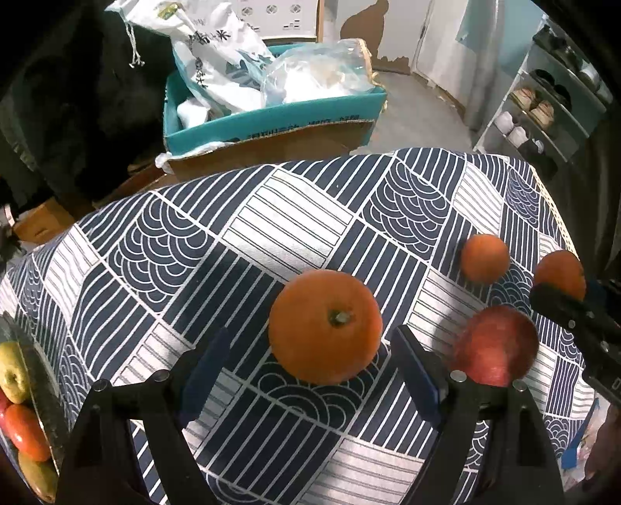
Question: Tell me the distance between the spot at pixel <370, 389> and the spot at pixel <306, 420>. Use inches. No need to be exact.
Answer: About 2 in

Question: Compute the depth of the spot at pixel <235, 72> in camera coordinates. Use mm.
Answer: About 268 mm

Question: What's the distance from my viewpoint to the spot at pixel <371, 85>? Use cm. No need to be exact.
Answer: About 28 cm

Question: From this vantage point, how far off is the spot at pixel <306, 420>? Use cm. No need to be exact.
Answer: About 13 cm

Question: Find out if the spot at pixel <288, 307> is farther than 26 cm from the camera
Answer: No

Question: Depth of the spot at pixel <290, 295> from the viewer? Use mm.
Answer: About 117 mm

